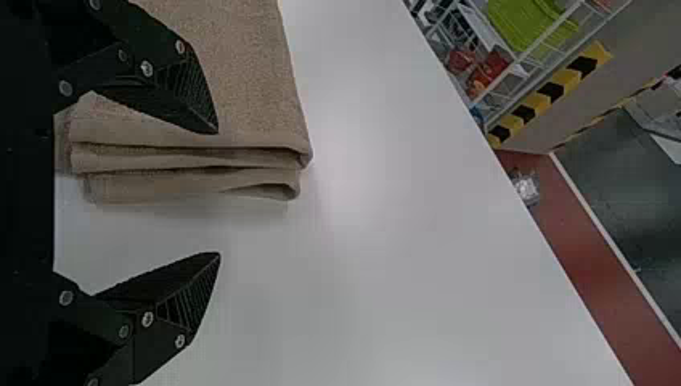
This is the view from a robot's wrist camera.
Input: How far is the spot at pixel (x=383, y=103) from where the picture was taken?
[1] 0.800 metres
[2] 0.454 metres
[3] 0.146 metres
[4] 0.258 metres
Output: [2]
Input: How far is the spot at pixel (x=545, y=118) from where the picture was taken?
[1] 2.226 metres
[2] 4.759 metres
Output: [1]
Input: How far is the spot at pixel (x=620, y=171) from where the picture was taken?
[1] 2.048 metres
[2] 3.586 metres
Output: [2]
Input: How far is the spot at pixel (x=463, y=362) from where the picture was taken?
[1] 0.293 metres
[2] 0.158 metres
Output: [1]
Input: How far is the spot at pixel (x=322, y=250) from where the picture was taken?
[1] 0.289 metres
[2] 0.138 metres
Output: [1]
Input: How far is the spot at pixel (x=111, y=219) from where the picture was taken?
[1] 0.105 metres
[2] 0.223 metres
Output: [2]
